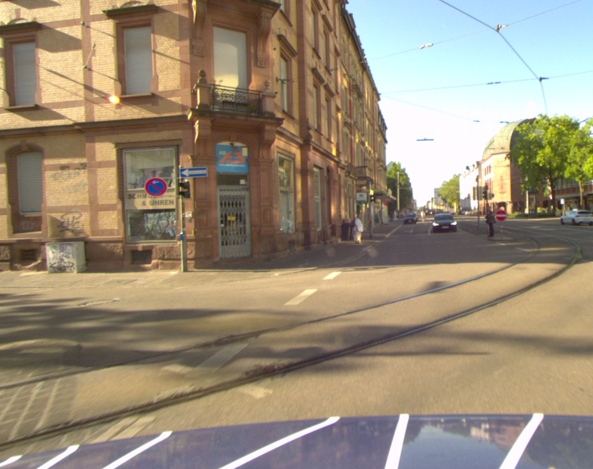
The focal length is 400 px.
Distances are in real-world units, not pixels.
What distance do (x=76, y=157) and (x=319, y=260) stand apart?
8754 millimetres

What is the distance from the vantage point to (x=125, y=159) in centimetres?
1497

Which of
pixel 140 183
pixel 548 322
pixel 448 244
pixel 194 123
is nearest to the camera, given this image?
pixel 548 322

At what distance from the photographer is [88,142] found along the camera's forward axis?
1534 centimetres

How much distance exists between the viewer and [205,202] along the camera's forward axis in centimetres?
1390

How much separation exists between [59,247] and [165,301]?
7594 mm

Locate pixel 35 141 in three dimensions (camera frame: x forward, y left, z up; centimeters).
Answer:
(1636, 844, 322)

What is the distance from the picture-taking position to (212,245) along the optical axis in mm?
14059

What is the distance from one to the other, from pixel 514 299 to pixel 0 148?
18.0m

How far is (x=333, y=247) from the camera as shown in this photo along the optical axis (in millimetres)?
19784

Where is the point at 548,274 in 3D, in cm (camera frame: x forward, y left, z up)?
(1315, -948, -157)

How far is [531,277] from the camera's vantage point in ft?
42.5

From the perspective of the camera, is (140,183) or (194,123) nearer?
(194,123)

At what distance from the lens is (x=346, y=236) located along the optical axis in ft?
79.1

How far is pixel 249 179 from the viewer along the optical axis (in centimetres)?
1448

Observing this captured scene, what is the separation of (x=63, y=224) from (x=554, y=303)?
15877 mm

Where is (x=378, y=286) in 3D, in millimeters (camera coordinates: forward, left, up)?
(9147, -1971, -1224)

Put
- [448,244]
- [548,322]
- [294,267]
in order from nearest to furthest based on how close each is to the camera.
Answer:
[548,322], [294,267], [448,244]

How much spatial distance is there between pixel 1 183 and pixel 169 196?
6.92 meters

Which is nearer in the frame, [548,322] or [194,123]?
[548,322]

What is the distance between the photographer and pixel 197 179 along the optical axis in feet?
44.2

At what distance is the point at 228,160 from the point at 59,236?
250 inches
